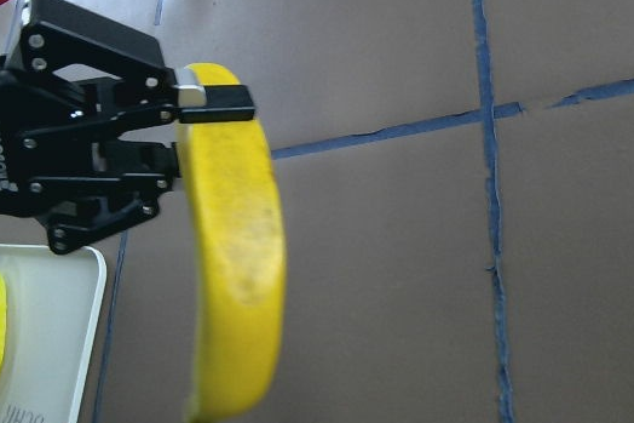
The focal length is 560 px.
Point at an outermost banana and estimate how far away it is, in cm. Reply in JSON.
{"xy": [226, 320], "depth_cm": 22.9}
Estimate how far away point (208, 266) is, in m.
0.24
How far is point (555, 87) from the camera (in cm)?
38.6
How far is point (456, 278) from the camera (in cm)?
38.6
